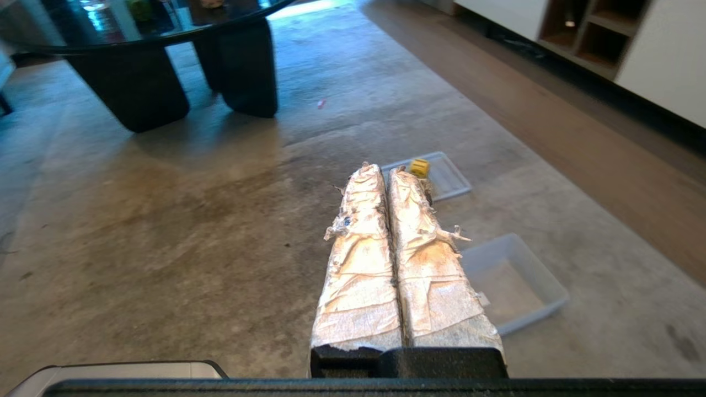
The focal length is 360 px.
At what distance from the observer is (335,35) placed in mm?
1880

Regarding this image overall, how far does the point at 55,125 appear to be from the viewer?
1.41 m

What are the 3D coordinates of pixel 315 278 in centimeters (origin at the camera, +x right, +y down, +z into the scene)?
(-9.3, 18.5, 84.7)

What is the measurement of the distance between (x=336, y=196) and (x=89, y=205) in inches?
29.77

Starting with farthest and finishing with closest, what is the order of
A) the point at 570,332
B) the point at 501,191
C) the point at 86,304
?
the point at 501,191, the point at 86,304, the point at 570,332

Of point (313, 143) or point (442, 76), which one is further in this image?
point (442, 76)

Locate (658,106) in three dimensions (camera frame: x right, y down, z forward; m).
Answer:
(0.946, -0.293, 1.093)

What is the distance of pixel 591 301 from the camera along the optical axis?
766 millimetres

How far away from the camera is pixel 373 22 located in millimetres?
1963

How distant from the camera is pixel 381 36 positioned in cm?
182.5

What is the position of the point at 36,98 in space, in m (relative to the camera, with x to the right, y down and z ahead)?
(-1.419, -0.457, 1.568)

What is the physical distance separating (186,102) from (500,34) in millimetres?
1474

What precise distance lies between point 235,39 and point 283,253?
721mm

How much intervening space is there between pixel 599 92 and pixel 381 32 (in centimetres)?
105.3

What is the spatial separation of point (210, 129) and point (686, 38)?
1488 mm

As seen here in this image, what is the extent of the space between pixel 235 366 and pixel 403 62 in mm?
1394

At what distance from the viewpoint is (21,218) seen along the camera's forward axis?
1052mm

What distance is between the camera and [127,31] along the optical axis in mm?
859

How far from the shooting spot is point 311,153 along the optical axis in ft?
3.88

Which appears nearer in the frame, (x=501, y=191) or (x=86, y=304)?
(x=86, y=304)

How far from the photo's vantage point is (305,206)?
3.320ft

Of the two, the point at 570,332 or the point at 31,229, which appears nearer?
the point at 570,332

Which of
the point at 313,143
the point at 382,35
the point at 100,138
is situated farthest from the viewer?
the point at 382,35
